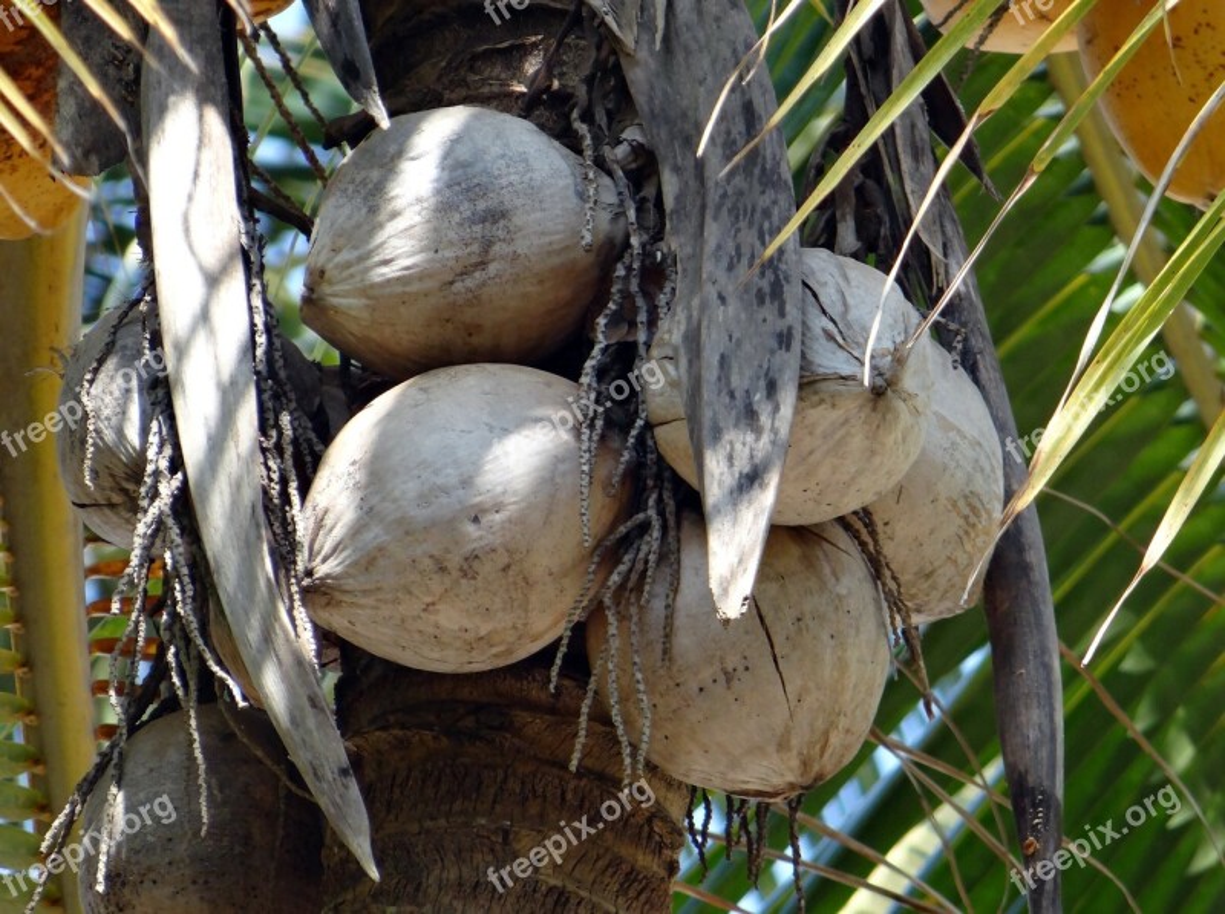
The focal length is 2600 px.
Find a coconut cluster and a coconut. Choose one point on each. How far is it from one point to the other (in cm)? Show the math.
Coconut cluster: at (567, 498), depth ≈ 170.7 cm
Coconut: at (454, 518), depth ≈ 167.9 cm
Gap across the image ≈ 7.4 cm
Depth gap = 170.7 - 167.9 = 2.8 cm
Straight-line distance = sqrt(gap across the image^2 + depth gap^2) = sqrt(7.4^2 + 2.8^2) = 7.9 cm
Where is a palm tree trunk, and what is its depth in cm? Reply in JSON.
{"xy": [498, 799], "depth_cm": 176.4}
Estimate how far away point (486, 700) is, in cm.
180.1
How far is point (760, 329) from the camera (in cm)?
166.8
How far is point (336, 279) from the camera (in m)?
1.79
